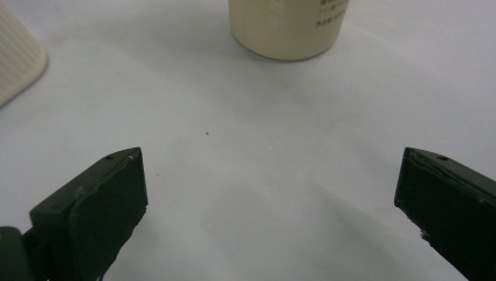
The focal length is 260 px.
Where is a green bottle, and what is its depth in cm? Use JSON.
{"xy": [287, 27], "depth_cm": 14.6}
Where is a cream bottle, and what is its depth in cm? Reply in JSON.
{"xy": [18, 55], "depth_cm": 15.8}
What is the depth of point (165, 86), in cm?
16.0
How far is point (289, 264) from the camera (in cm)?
10.9
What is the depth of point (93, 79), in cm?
16.5
